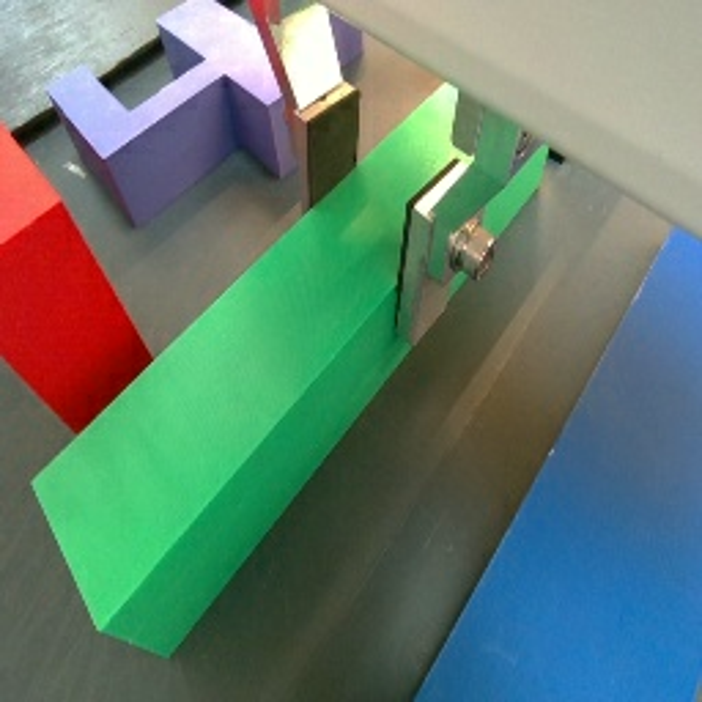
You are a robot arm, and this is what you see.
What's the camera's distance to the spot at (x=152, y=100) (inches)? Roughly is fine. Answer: About 8 in
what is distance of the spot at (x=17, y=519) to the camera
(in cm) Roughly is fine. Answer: About 14 cm
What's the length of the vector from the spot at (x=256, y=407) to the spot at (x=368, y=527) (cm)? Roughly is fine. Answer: About 4 cm
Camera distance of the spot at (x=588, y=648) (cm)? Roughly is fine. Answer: About 8 cm
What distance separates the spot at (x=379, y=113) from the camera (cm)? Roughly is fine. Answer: About 23 cm
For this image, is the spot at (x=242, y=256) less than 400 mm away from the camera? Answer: Yes
